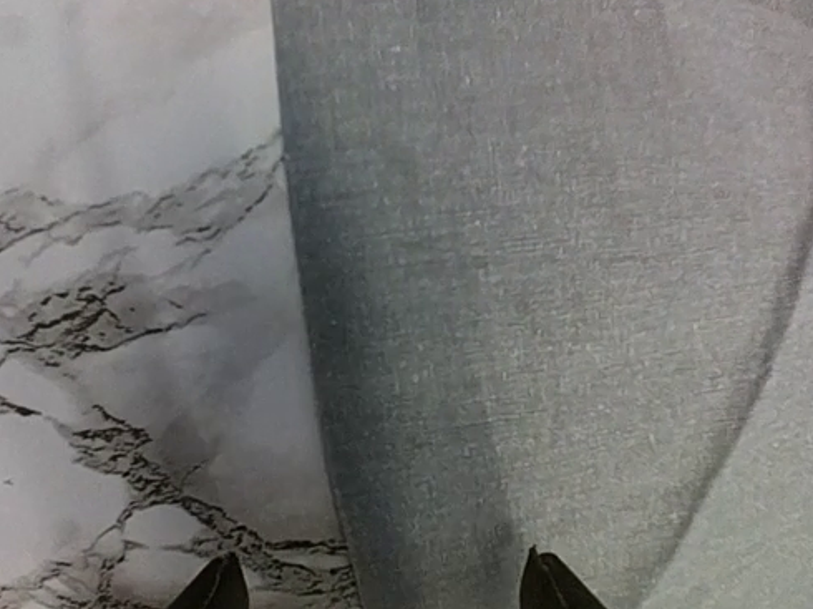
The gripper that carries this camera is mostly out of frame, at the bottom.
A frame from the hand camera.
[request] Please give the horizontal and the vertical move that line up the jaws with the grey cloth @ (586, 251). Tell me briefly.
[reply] Just 1.5 inches to the right and 2.0 inches up.
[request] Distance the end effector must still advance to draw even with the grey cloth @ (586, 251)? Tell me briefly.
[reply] Approximately 1.4 inches.
